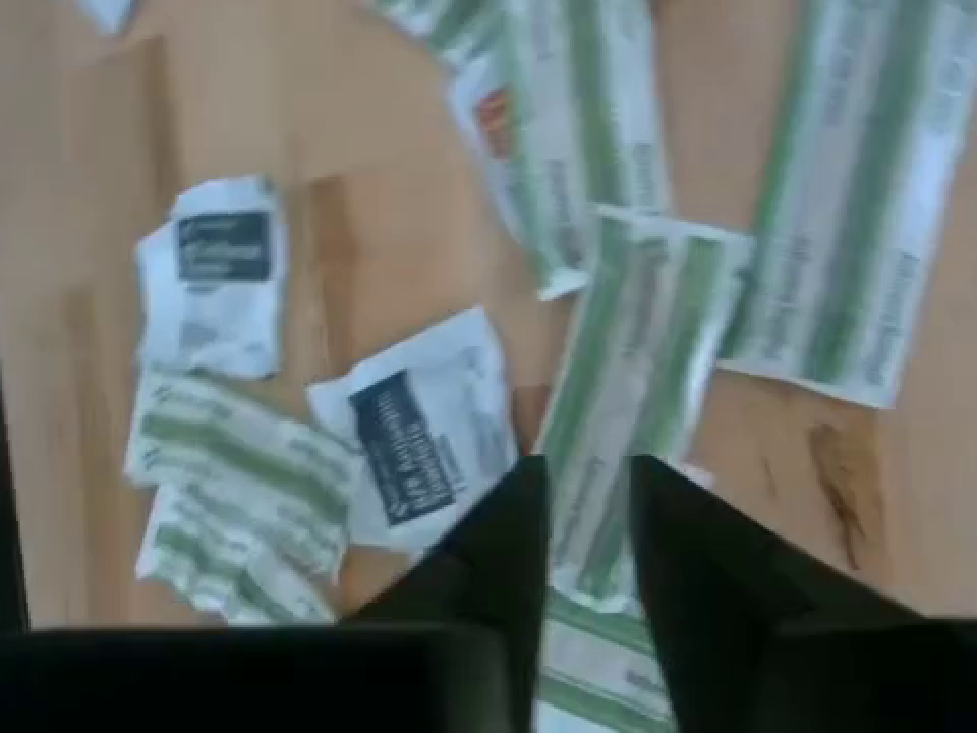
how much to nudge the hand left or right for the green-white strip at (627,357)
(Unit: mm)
11 millimeters right
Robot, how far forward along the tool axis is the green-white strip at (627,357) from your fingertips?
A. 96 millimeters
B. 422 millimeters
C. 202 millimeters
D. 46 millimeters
D
